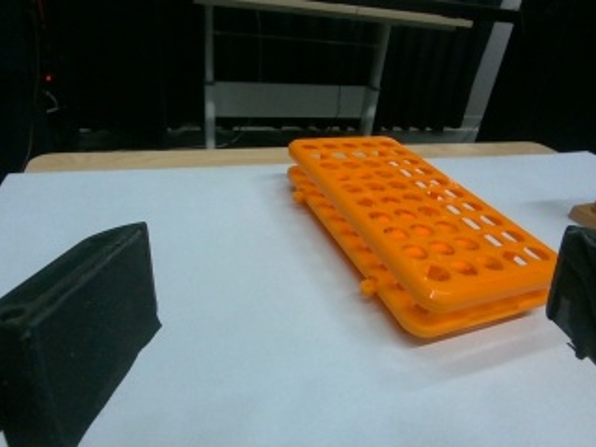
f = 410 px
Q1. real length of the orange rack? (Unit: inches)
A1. 9.0 inches.

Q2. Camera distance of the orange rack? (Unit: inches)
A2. 10.2 inches.

